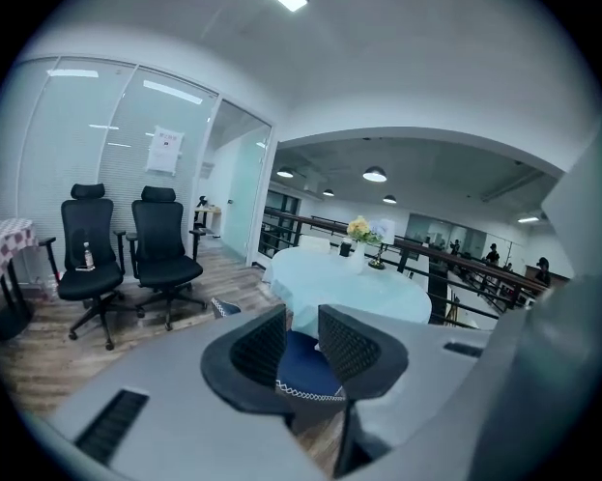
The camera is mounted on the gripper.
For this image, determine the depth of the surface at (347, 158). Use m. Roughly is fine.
4.66 metres
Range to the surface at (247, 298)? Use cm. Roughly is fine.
153 centimetres
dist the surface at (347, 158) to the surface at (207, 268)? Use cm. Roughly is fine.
529 centimetres
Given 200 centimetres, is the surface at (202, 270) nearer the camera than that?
Yep
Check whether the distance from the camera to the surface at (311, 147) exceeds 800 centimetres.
Nope
